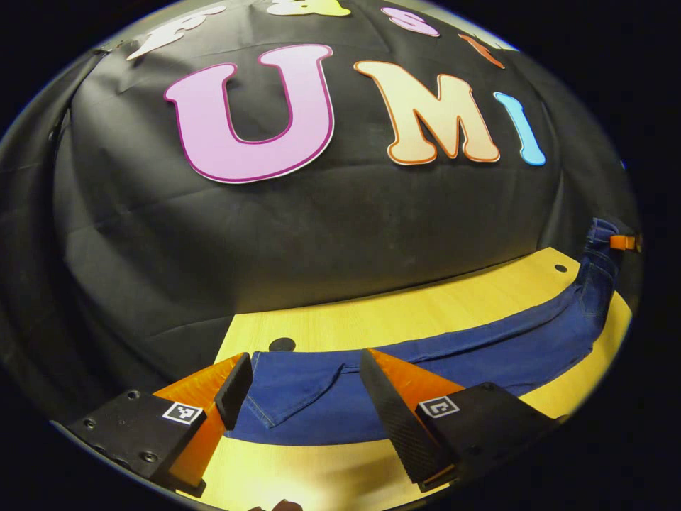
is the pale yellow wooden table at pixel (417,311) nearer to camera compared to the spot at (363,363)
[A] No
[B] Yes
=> A
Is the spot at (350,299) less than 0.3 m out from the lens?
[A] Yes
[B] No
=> B
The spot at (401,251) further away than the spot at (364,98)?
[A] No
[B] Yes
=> B
